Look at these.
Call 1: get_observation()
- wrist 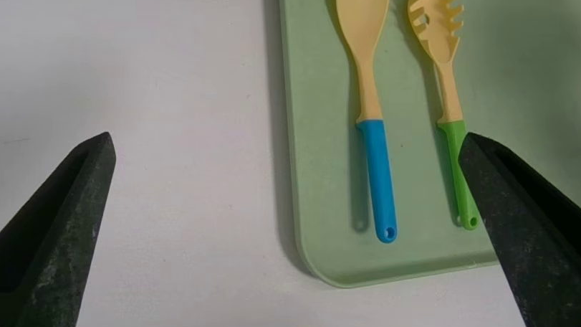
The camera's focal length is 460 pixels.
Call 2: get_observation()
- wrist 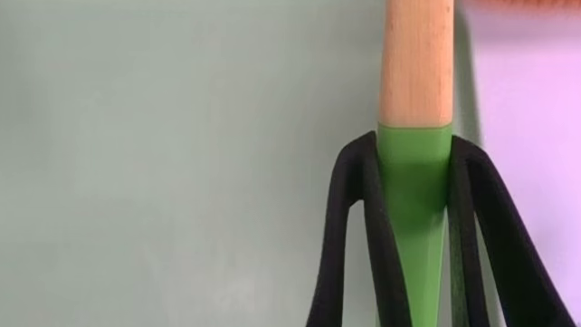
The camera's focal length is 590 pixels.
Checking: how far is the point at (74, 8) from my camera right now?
27.9 cm

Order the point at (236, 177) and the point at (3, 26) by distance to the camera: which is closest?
the point at (3, 26)

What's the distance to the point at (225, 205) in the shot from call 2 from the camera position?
30.9 cm

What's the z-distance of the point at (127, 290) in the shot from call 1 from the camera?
24.0 cm

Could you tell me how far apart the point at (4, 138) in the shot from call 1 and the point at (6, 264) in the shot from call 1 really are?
17.5 cm

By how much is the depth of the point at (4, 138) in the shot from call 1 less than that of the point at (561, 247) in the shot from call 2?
20.6 cm

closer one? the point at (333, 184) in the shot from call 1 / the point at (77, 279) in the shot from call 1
the point at (77, 279) in the shot from call 1

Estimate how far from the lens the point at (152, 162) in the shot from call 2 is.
29.3 cm

